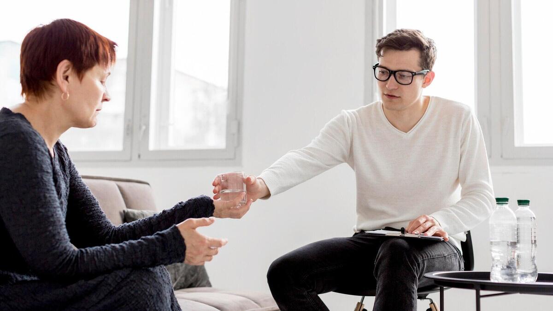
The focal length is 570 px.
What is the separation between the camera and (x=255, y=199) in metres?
2.15

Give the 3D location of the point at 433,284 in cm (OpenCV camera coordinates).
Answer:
(54, 44, 197)

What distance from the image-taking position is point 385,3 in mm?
3316

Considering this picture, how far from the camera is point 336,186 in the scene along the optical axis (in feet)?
10.6

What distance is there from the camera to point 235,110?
360 centimetres

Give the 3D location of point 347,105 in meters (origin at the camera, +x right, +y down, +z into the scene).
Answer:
(0.40, -0.29, 3.26)

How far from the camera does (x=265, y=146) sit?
3.45 metres

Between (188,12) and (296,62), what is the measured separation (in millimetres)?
986

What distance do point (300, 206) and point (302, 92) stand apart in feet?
2.21

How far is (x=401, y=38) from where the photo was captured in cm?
224

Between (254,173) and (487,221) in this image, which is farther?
(254,173)

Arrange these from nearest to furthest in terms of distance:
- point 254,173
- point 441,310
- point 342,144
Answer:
point 441,310, point 342,144, point 254,173

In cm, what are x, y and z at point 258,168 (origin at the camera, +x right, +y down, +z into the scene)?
(-11, 8, 346)

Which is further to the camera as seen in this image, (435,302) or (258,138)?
(258,138)

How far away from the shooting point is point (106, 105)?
3.93m

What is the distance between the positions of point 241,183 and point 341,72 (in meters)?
1.56

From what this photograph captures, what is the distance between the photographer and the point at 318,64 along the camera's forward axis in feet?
11.0

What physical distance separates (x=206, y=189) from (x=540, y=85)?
6.59 ft

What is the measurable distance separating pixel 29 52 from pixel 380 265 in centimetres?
118

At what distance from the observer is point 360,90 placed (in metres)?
3.24

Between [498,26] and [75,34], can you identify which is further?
[498,26]

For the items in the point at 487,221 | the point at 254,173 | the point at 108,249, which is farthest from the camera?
the point at 254,173

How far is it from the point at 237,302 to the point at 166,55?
7.06ft
